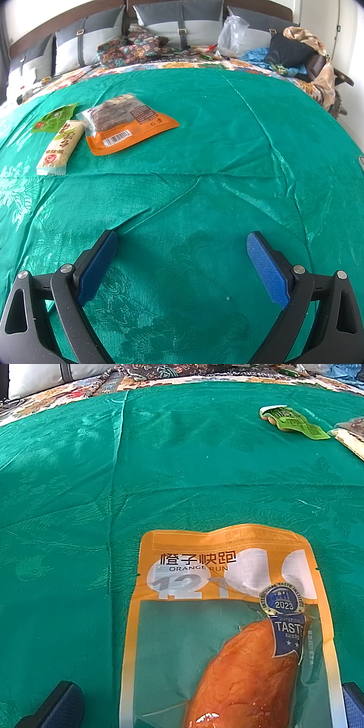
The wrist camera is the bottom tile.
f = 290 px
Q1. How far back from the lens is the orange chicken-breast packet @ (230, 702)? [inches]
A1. 3.2 inches

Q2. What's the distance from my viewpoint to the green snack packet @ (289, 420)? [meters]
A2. 0.266 meters

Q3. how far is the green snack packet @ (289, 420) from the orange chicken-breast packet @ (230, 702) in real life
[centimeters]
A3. 27.3 centimeters

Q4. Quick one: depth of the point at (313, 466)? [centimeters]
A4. 22.0 centimeters

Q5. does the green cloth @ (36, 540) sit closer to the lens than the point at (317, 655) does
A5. No

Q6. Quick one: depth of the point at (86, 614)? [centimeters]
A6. 13.0 centimeters

